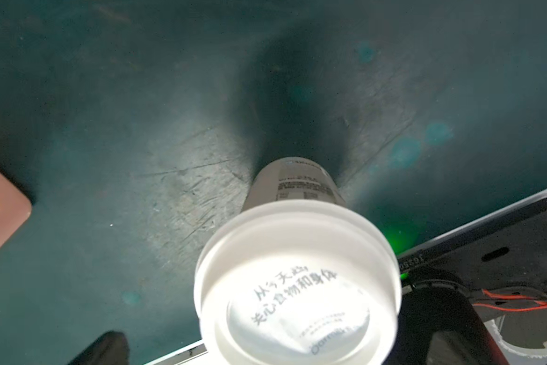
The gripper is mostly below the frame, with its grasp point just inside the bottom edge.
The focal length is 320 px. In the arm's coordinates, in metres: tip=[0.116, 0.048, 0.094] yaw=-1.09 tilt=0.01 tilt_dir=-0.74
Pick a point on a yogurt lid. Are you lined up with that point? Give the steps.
Yogurt lid: pixel (296, 307)
Going straight down, the gripper lands at: (274, 198)
Offset right in the picture: about 0.006 m
Offset up in the picture: about 0.012 m (measured in the arm's xy plane; from this camera angle, the point appears below the landing spot)
Picture right, in the arm's axes = (cos(yaw), sin(yaw)) = (cos(-1.09), sin(-1.09)) = (0.462, -0.887)
Picture up, in the arm's axes = (-sin(yaw), cos(yaw)) = (0.887, 0.462)
Move = offset right * picture right + offset up * picture up = 0.006 * (0.462, -0.887) + 0.012 * (0.887, 0.462) = (0.013, 0.000) m
New position = tip + move = (0.116, 0.048) + (0.013, 0.000) = (0.129, 0.048) m
Length of the move = sqrt(0.013^2 + 0.000^2) = 0.013 m
Lined up (within 0.02 m)? 0.013 < 0.02, so yes
